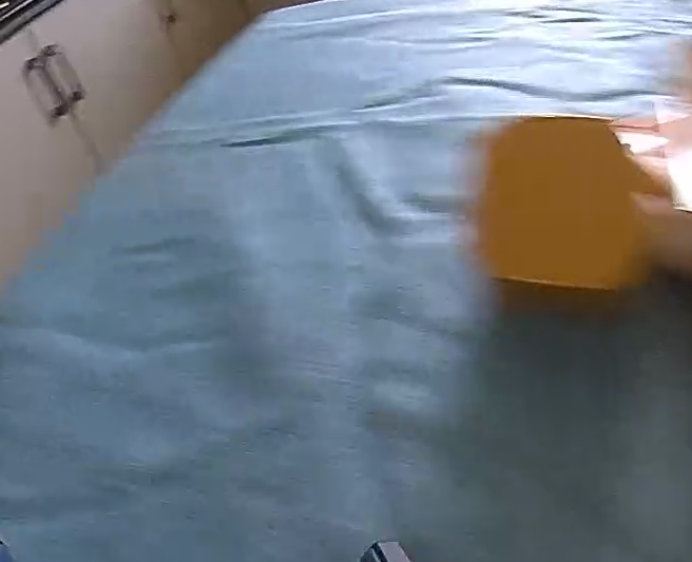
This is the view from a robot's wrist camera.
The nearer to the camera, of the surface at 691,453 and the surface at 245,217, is the surface at 691,453.
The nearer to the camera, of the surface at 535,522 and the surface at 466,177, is the surface at 535,522.
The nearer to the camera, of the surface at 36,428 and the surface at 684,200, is the surface at 684,200.
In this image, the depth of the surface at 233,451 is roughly 20.8 cm.
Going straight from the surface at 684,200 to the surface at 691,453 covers 7.6 cm.
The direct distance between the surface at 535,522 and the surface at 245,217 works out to 20.6 cm.
